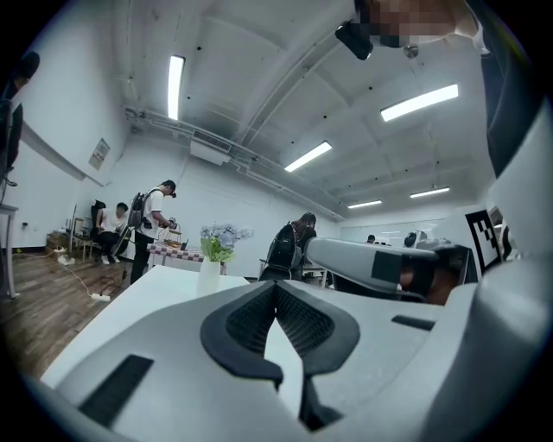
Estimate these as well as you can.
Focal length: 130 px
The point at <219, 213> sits 3.26 m from the camera.
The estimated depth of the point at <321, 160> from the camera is 3.61 m.
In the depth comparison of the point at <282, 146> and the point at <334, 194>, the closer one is the point at <282, 146>.
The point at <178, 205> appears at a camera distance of 2.70 m.
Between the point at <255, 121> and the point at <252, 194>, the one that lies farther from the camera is the point at <252, 194>.
